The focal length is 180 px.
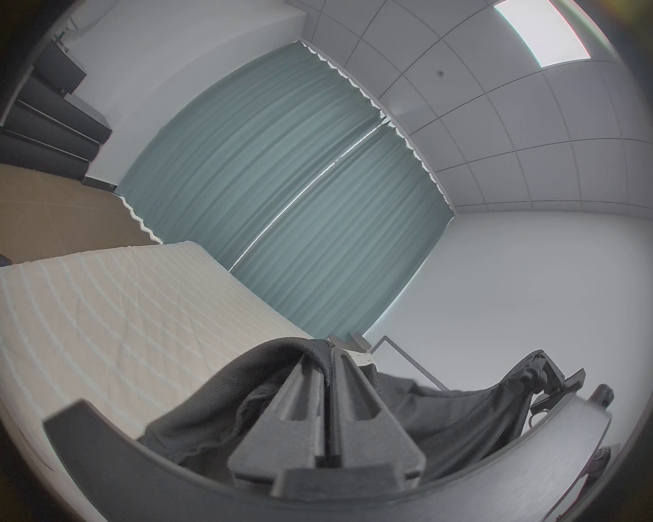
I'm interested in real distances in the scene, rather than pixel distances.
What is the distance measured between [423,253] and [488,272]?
91.3 cm

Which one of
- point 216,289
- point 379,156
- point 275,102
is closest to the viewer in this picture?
point 216,289

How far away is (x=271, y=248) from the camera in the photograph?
65.95 inches

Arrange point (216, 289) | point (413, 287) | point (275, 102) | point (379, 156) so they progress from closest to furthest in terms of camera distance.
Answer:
point (216, 289)
point (275, 102)
point (379, 156)
point (413, 287)

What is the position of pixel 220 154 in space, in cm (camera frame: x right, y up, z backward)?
(-102.6, 104.2, -139.7)

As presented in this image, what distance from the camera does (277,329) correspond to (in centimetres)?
112.8

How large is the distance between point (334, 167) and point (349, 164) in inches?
6.81

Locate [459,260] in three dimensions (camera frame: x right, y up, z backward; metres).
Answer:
(1.528, 0.006, -1.716)

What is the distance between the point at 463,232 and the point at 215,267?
9.044ft

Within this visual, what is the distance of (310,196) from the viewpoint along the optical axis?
1697mm

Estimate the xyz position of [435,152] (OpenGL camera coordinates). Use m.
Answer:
(1.348, 1.347, -1.739)

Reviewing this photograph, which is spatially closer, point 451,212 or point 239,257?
point 239,257

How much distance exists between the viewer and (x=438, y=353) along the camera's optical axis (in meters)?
1.243

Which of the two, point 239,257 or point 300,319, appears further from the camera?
point 300,319

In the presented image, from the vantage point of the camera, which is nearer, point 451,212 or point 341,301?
point 341,301

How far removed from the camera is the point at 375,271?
2022 millimetres

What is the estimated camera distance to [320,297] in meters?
1.889

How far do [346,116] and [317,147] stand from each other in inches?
22.26

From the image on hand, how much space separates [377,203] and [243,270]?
1.600 metres

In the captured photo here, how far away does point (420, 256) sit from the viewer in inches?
85.56

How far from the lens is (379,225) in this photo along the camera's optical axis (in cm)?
194.9

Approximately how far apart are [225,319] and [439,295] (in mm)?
1912

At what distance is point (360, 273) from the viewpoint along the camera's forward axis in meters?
1.970
